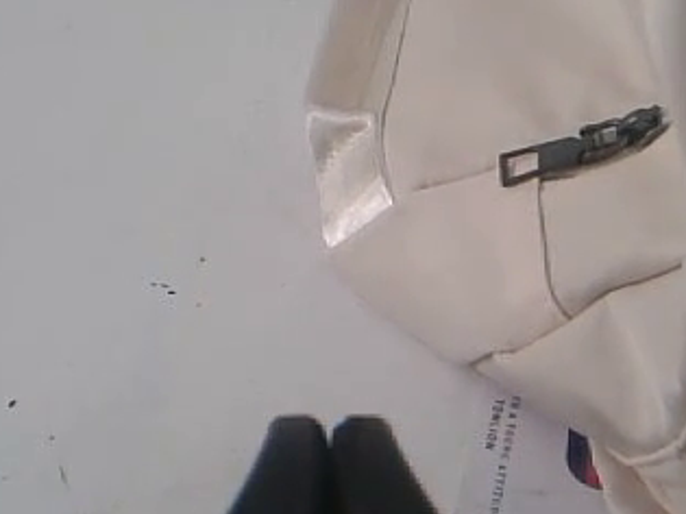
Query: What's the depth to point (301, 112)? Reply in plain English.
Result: Point (301, 112) has a depth from the camera of 35.9 centimeters.
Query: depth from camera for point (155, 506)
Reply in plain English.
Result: Seen from the camera, point (155, 506) lies at a depth of 24.4 centimeters.
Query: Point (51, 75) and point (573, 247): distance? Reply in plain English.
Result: The Euclidean distance from point (51, 75) to point (573, 247) measures 21.8 centimeters.
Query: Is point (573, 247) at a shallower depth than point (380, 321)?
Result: Yes
